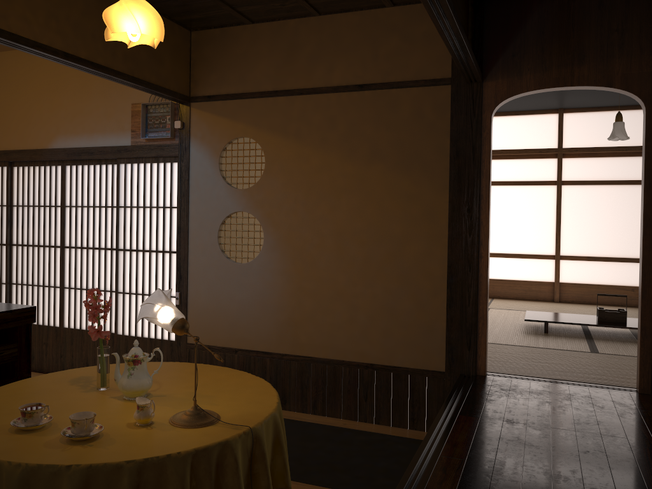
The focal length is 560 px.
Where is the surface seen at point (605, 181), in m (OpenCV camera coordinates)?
(3.65, -0.61, 7.38)

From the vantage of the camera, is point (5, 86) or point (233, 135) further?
point (5, 86)

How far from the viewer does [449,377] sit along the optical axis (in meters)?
3.93

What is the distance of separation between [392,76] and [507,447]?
259cm

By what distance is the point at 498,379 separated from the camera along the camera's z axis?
377 cm

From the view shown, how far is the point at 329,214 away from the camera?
168 inches

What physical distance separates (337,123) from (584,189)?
28.8ft

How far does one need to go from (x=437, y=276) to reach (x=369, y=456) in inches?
50.5

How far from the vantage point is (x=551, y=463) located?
97.2 inches

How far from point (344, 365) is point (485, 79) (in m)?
2.27

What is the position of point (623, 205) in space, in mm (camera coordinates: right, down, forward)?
(5865, -451, 11145)

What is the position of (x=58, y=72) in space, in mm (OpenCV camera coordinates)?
(-2466, -1439, 5210)

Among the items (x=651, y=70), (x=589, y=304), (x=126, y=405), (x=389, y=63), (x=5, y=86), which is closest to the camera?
(x=126, y=405)

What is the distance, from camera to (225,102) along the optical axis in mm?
4573

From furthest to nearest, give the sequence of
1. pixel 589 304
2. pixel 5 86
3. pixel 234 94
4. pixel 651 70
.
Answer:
pixel 589 304, pixel 5 86, pixel 234 94, pixel 651 70

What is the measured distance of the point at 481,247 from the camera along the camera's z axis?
12.7ft

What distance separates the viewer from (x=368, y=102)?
163 inches

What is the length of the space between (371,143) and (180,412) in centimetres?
249

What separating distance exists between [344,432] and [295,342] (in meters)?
0.77

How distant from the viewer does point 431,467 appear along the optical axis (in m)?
2.40

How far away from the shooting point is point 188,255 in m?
4.71

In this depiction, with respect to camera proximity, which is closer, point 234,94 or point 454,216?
point 454,216

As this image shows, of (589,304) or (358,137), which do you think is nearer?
(358,137)
